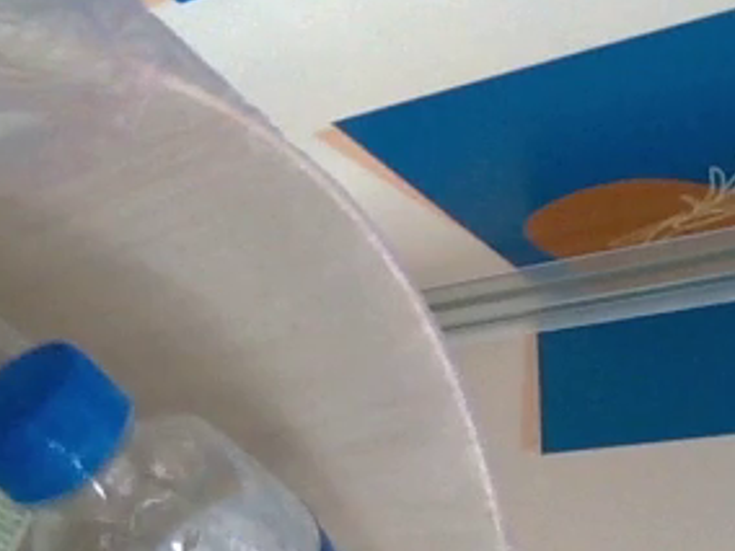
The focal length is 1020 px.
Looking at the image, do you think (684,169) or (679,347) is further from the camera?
(679,347)

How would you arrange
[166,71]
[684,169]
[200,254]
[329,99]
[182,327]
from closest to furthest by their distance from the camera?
1. [166,71]
2. [200,254]
3. [182,327]
4. [329,99]
5. [684,169]

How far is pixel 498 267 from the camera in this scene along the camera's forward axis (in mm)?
781

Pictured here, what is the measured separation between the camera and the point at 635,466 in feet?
2.358

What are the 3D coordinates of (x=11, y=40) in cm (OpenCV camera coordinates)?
(-5.6, -3.7, 16.8)

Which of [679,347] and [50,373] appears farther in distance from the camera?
[679,347]

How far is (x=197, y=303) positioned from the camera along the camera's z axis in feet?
0.910

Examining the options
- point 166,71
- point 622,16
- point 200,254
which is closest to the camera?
point 166,71

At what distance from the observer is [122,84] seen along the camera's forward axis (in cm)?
19.5

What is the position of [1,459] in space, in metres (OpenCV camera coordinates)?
(-0.071, 0.036, 0.203)

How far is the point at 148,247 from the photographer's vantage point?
0.260m

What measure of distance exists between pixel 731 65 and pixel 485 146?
0.151 metres

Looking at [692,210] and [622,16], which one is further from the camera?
[692,210]

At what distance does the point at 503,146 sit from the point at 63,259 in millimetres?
379

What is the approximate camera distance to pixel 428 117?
0.579 meters

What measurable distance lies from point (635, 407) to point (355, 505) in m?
0.478

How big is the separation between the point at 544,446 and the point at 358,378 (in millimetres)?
509

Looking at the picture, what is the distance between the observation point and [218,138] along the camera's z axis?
0.222 meters

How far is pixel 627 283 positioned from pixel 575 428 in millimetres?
116

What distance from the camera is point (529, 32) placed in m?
0.499

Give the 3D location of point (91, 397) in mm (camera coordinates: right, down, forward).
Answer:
(-55, 25, 211)

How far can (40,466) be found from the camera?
204 mm

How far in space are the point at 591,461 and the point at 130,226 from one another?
0.555 metres
